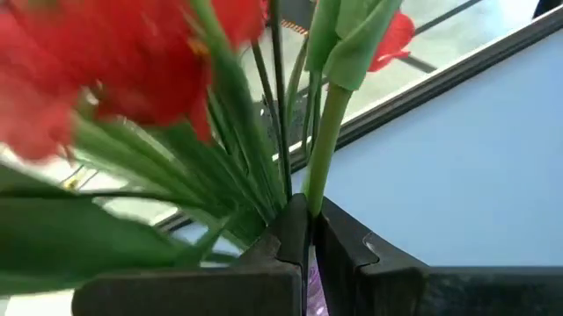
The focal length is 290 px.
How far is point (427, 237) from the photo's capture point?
26.8 centimetres

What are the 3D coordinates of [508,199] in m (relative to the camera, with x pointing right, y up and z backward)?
(0.214, -0.037, -0.270)

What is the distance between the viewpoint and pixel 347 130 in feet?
1.234

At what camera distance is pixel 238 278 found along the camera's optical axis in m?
0.035

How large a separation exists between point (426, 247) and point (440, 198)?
0.058 metres

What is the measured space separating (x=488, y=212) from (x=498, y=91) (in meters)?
0.189

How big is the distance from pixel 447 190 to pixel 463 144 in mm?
69

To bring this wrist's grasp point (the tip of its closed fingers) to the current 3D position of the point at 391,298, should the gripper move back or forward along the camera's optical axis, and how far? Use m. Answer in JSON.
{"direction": "back", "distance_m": 0.066}

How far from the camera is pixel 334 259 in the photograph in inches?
2.91

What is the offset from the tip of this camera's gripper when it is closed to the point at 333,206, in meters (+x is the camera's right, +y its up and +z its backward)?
(0.006, 0.004, 0.015)

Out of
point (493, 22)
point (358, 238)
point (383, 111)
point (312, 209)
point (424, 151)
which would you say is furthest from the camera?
point (493, 22)

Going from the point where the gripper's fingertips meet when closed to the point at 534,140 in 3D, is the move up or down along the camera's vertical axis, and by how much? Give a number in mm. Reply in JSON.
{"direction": "up", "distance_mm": 41}

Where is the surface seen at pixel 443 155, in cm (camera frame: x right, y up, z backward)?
(18.2, 0.6, -32.3)

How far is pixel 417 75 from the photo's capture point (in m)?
1.793

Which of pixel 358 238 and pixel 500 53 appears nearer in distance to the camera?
pixel 358 238

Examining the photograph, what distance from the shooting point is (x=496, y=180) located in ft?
0.939

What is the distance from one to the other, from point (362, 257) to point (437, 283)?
27 millimetres

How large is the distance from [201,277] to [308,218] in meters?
0.054

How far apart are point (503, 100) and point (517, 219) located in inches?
6.75

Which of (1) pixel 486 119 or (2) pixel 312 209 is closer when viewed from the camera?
(2) pixel 312 209

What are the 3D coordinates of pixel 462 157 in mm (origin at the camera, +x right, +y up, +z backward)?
(198, 4, -315)

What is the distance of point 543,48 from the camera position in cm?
39.4

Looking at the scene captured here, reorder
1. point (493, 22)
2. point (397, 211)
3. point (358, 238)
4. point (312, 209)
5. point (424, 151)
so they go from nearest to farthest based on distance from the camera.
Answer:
point (358, 238)
point (312, 209)
point (397, 211)
point (424, 151)
point (493, 22)

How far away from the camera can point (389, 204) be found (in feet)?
0.992

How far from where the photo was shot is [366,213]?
0.302 metres

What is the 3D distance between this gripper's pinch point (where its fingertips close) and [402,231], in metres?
0.206

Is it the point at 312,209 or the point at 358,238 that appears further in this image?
the point at 312,209
